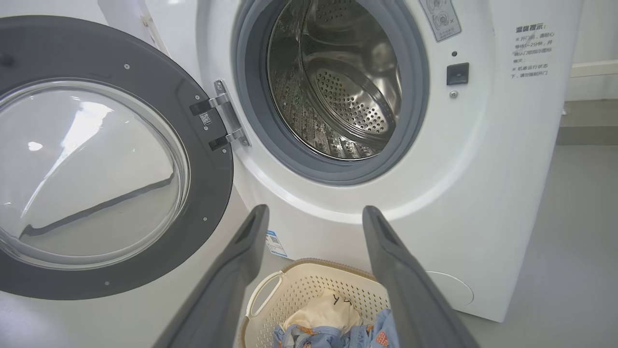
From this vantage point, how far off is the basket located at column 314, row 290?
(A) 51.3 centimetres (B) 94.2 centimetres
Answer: (A)
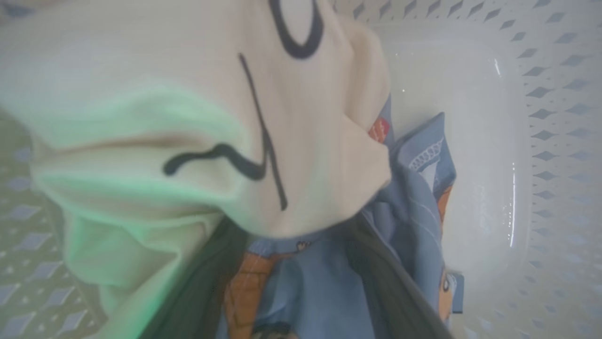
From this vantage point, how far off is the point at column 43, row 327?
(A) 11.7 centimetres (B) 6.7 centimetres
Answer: (A)
